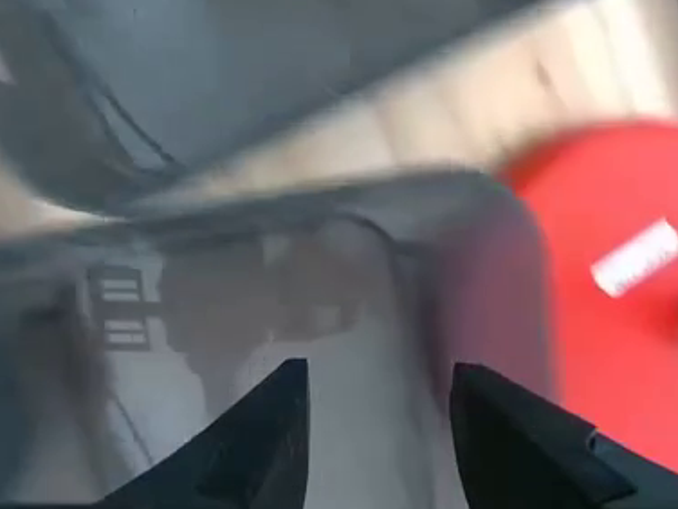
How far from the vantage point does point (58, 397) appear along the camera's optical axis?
0.20 metres

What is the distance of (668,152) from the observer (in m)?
0.23

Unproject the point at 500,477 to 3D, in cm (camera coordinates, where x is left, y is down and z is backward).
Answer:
(-2.3, 3.1, -8.1)

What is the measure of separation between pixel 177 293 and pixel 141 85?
0.233ft

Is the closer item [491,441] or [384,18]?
[491,441]

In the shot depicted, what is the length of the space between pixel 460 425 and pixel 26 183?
6.30 inches

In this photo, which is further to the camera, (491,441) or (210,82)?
(210,82)

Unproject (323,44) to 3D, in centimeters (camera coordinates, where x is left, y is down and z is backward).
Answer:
(0.5, -7.3, -20.8)

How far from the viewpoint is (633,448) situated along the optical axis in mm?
236

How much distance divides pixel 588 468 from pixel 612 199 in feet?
0.61

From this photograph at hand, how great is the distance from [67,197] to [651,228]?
0.705ft

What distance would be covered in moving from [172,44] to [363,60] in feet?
0.22

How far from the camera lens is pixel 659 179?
228mm

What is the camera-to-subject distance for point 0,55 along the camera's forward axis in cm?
18.4

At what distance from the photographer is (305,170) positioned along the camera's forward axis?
8.67 inches

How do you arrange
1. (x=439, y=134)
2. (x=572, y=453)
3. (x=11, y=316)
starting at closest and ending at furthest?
(x=572, y=453), (x=11, y=316), (x=439, y=134)

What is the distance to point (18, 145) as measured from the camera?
0.19 meters

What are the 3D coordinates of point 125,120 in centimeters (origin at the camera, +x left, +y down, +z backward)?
(7.1, -4.4, -19.3)

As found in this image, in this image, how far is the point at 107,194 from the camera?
0.19 meters

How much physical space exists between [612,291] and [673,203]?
42 millimetres

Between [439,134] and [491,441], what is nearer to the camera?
[491,441]

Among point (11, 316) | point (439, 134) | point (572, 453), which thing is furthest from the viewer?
point (439, 134)

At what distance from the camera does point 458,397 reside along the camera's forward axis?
0.10 meters
